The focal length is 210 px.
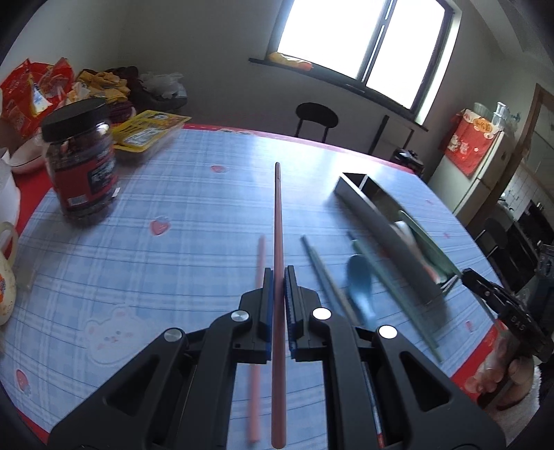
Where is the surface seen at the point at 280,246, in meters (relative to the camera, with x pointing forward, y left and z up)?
(0.149, -0.003, -0.017)

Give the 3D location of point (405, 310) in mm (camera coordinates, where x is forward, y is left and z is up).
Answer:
(227, -170, -117)

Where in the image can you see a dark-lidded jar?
[81, 160]

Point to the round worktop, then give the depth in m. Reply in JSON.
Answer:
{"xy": [179, 221], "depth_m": 0.244}

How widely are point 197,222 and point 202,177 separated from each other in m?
0.10

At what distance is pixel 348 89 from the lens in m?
1.12

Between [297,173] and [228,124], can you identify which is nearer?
[297,173]

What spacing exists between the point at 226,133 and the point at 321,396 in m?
0.53

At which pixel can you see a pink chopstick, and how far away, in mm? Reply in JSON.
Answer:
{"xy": [278, 221], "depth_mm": 164}

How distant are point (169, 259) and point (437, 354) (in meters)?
0.35

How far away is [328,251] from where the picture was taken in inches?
10.83

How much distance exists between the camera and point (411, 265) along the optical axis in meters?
0.26

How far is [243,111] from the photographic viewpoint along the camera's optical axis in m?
1.11

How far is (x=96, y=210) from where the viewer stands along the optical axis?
0.19 metres

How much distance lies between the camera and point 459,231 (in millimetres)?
481

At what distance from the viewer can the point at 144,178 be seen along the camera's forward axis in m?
0.28

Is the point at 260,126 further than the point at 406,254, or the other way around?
the point at 260,126

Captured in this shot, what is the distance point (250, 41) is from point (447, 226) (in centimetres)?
122.7

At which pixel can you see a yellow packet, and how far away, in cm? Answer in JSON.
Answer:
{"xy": [149, 133], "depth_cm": 30.9}

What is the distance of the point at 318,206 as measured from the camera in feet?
1.14

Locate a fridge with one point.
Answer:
[483,165]

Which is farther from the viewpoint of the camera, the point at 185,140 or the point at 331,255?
the point at 185,140
